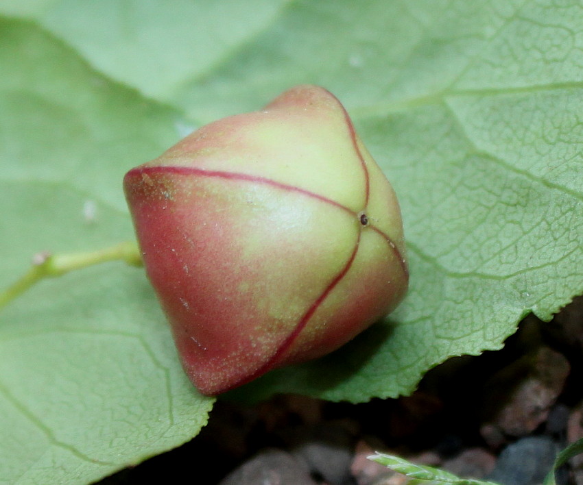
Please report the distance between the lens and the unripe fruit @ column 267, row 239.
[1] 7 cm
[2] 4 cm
[2]
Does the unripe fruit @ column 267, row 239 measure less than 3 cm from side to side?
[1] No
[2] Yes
[2]
